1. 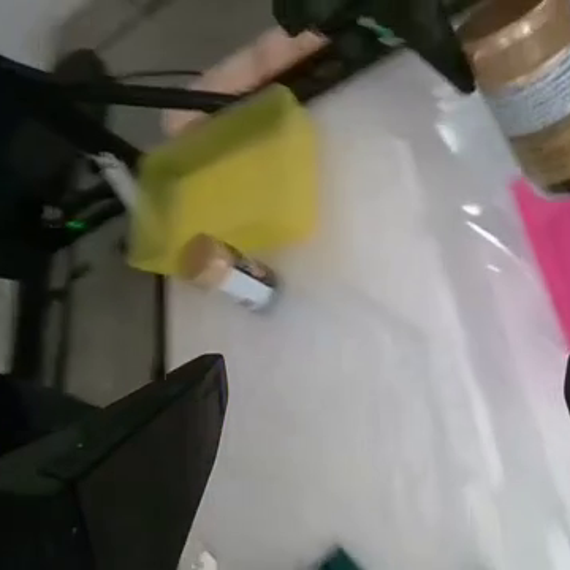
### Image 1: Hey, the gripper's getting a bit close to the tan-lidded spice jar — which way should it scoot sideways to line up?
right

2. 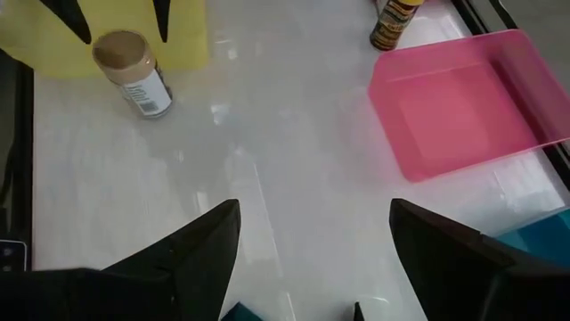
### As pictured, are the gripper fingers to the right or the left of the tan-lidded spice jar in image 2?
right

